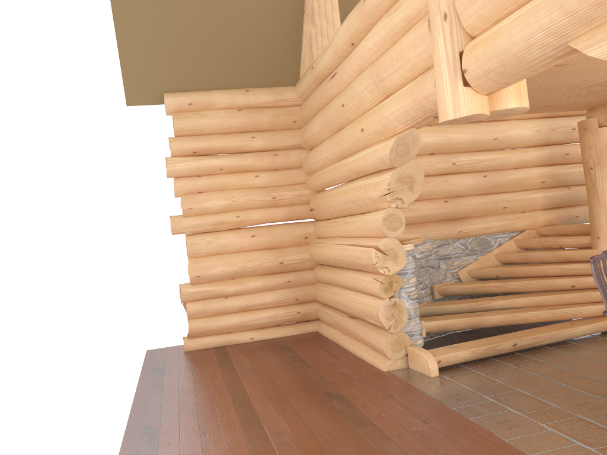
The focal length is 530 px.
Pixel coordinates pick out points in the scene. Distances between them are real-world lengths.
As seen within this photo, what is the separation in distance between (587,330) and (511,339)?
114 centimetres

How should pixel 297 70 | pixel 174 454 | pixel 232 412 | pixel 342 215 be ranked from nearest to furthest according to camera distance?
1. pixel 174 454
2. pixel 232 412
3. pixel 342 215
4. pixel 297 70

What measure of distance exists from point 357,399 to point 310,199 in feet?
14.8

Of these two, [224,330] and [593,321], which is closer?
[593,321]

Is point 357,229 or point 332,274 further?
point 332,274

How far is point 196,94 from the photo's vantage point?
8909mm

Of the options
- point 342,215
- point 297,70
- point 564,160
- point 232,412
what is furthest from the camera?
point 297,70

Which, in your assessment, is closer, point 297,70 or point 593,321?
point 593,321

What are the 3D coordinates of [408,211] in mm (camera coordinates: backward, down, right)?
(-7814, -242, 1564)

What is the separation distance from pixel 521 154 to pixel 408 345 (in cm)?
383

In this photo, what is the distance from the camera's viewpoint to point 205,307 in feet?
29.3

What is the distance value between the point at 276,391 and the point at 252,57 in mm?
5556

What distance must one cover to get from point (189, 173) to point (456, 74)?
5.65m

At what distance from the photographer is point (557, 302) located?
7.20 meters

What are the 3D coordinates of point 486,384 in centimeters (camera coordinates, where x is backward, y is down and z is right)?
(-553, 165, 192)

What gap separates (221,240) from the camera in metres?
9.05

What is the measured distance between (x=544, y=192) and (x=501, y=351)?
10.5ft

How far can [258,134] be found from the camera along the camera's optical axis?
915 cm

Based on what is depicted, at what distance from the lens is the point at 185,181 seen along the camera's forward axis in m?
8.89

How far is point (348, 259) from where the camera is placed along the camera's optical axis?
7211mm

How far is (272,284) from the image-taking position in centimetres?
920

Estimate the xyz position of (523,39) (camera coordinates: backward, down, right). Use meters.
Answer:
(-3.43, -1.23, 1.43)

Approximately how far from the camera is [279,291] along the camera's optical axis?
30.5 feet
